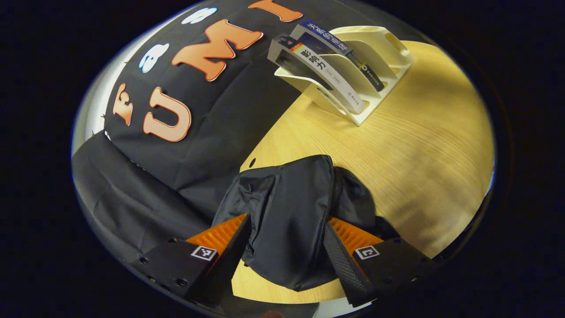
Between the spot at pixel (206, 199) and the spot at pixel (221, 129), which is nearer the lens?
Answer:
the spot at pixel (221, 129)
Would the spot at pixel (397, 153) be farther from the viewpoint than the spot at pixel (382, 217)? (Y/N)
Answer:
Y
How long would a straight line from the spot at pixel (389, 87) to the spot at pixel (276, 141) be? Round it.
Answer:
44 centimeters
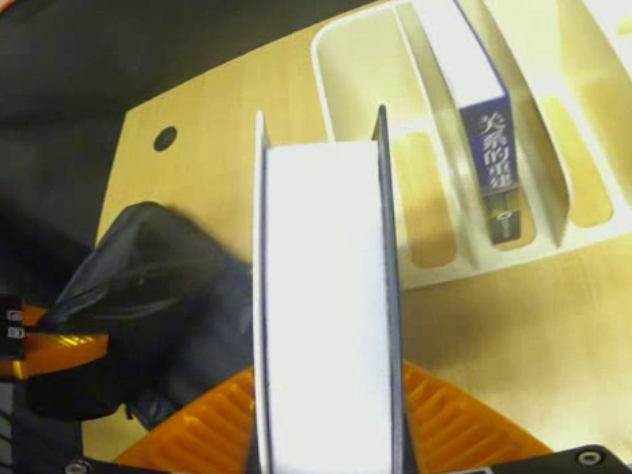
Between the spot at pixel (462, 435) and the spot at pixel (174, 129), which is nearer the lens?
Answer:
the spot at pixel (462, 435)
Would the spot at pixel (224, 201) be farther from the viewpoint than the spot at pixel (555, 327)? (Y/N)
Answer:
Y
How long would a straight line from the spot at pixel (506, 143) to the spot at pixel (555, 327) be? Round it.
Answer:
21 centimeters
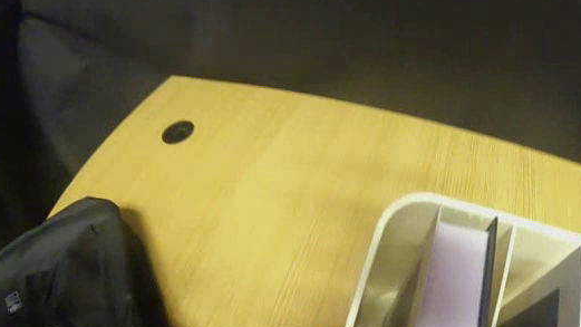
Between the spot at pixel (429, 106) and the spot at pixel (144, 121), which is nearer the lens?
Answer:
the spot at pixel (429, 106)
Would the spot at pixel (138, 324) be farther from the viewpoint than the spot at pixel (433, 320)? (Y/N)
Answer:
Y
How long would a straight line from the spot at pixel (144, 121) to the spot at pixel (262, 314) be? Round it.
Answer:
46 centimeters
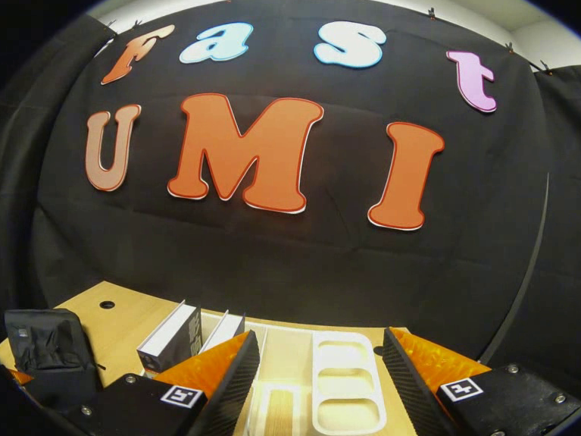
Between the spot at pixel (435, 211) and the spot at pixel (279, 354), which is nearer the lens?
Answer:
the spot at pixel (279, 354)
How long would a straight line from the spot at pixel (140, 286) to the spot at pixel (513, 243) be? Round it.
Answer:
120 centimeters
